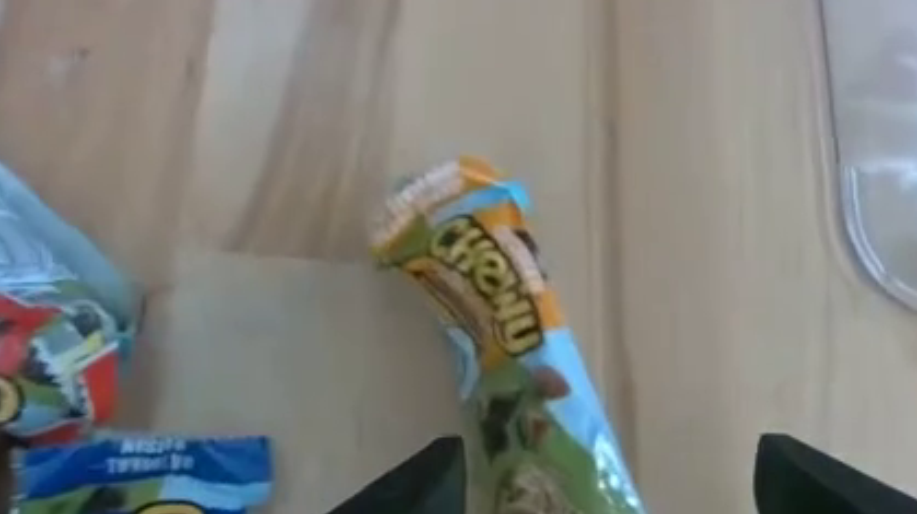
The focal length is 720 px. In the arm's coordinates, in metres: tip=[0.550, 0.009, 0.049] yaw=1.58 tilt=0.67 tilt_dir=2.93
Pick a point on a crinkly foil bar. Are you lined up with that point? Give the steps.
Crinkly foil bar: pixel (548, 456)
Where the gripper would land if lowered vertically: (587, 493)
Gap right in the image ≈ -0.008 m
Gap up in the image ≈ 0.007 m
Image right, in the arm's axes = (cos(yaw), sin(yaw)) = (cos(1.58), sin(1.58)) = (-0.009, 1.000)
Image up, in the arm's axes = (-sin(yaw), cos(yaw)) = (-1.000, -0.009)
Move = gap right * image right + gap up * image up = -0.008 * (-0.009, 1.000) + 0.007 * (-1.000, -0.009) = (-0.007, -0.008) m
New position = tip + move = (0.550, 0.009) + (-0.007, -0.008) = (0.543, 0.001) m
Length of the move = sqrt((-0.007)^2 + (-0.008)^2) = 0.011 m
Lined up (within 0.02 m)? 0.011 < 0.02, so yes
